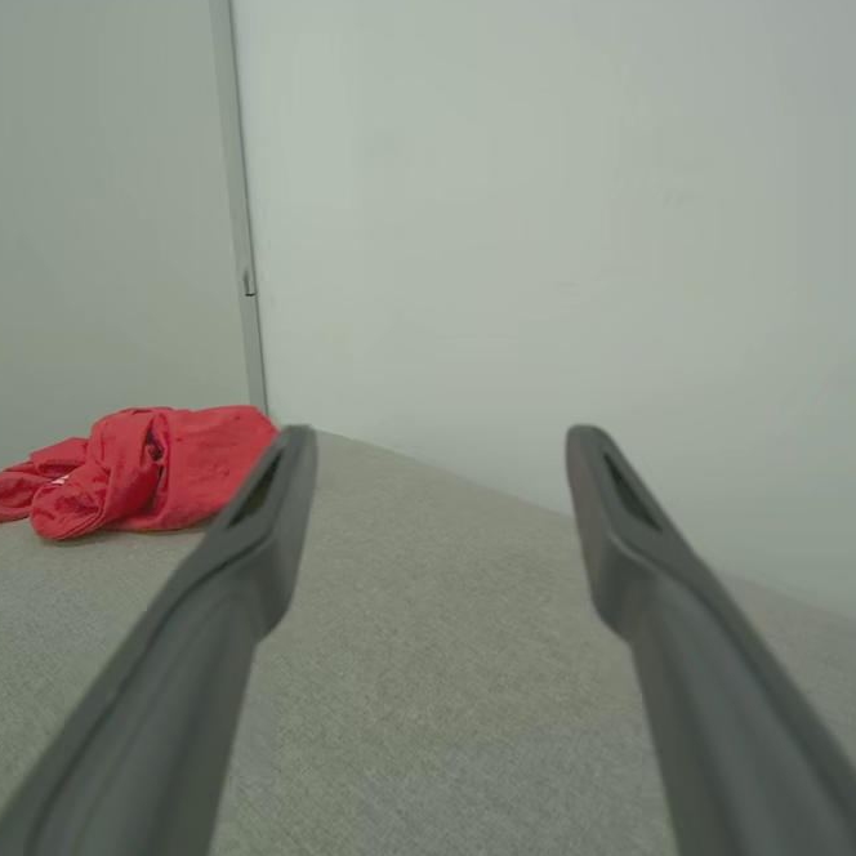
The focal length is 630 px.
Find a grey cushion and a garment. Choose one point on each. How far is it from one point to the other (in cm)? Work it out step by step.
Grey cushion: pixel (444, 752), depth ≈ 28.6 cm
Garment: pixel (146, 477), depth ≈ 46.6 cm
Offset across the image ≈ 24.3 cm
Depth offset = 46.6 - 28.6 = 18.0 cm
Straight-line distance = √(offset across the image² + depth offset²) = √(24.3² + 18.0²) = 30.2 cm
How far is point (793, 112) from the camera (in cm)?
50.0
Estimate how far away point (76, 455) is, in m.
0.533
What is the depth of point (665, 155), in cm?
57.0
